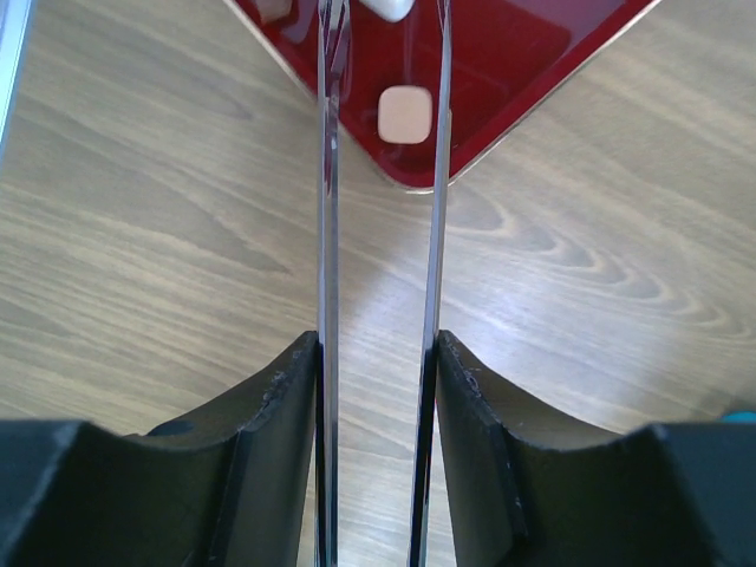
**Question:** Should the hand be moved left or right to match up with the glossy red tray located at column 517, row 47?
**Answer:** Right

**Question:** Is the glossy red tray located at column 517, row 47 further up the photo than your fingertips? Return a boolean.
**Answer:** True

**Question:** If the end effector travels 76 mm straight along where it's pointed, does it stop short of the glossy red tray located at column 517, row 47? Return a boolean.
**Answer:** True

